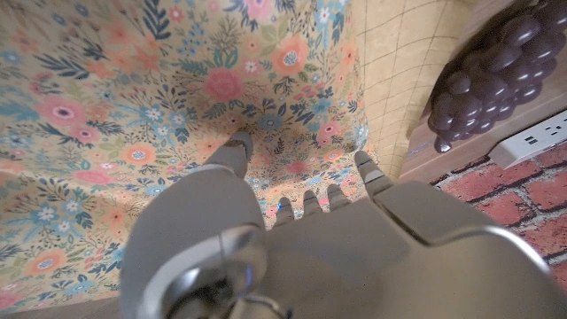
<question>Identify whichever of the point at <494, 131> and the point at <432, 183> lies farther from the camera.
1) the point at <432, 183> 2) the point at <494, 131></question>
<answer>1</answer>
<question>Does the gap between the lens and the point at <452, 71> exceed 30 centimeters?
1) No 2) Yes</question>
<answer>1</answer>
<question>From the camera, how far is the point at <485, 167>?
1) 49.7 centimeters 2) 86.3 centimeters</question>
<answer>1</answer>
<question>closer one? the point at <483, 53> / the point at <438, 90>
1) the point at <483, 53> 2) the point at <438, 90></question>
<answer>1</answer>
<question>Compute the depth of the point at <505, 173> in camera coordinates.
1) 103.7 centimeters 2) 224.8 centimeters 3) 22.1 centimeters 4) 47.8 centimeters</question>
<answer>4</answer>
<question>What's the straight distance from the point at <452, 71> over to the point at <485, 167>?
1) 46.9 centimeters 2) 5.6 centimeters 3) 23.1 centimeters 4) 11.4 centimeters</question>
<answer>1</answer>
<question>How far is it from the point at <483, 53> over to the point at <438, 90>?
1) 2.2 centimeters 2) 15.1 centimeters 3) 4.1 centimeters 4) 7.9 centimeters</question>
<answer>3</answer>
